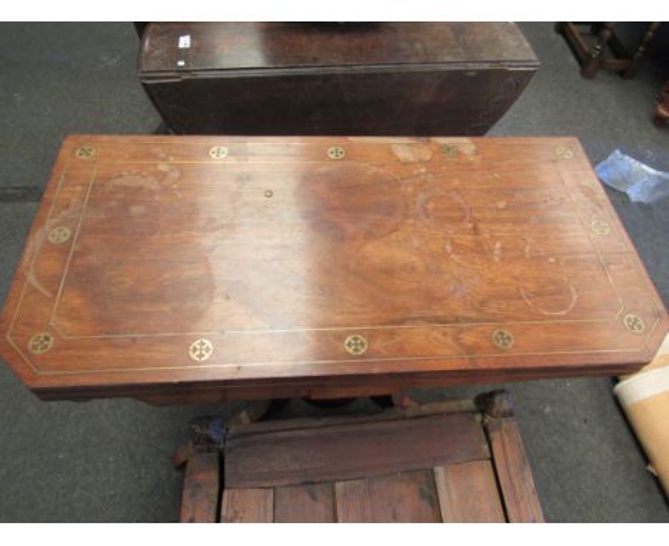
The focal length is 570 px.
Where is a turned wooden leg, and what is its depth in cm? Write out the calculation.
Pixel: (596, 52)
Opposite edges: (585, 77), (611, 23)
Apparent size = sqrt((611 - 585)^2 + (77 - 23)^2) = 60 px
True size ≈ 18.7 cm
Distance from the camera = focal length * true size / apparent size = 570 * 18.7 / 60 = 177.7 cm
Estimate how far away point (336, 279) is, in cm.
78.8
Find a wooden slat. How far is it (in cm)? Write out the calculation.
Pixel: (352, 450)
Opposite edges: (226, 465), (483, 436)
Apparent size = sqrt((483 - 226)^2 + (465 - 436)^2) = 259 px
True size ≈ 38.1 cm
Distance from the camera = focal length * true size / apparent size = 570 * 38.1 / 259 = 83.8 cm
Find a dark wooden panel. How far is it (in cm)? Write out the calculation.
Pixel: (333, 77)
Opposite edges: (139, 77), (533, 72)
Apparent size = sqrt((533 - 139)^2 + (77 - 72)^2) = 394 px
True size ≈ 81.7 cm
Distance from the camera = focal length * true size / apparent size = 570 * 81.7 / 394 = 118.2 cm
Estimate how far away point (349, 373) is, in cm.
72.5
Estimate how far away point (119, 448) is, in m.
1.075
